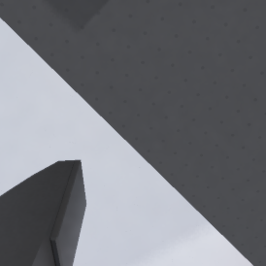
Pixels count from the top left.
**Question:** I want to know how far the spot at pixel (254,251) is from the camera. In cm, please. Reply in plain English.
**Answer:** Around 25.0 centimeters.

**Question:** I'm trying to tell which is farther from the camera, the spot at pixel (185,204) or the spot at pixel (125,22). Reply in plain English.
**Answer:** The spot at pixel (185,204) is the more distant one.

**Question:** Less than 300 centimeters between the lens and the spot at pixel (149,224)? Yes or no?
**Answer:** yes

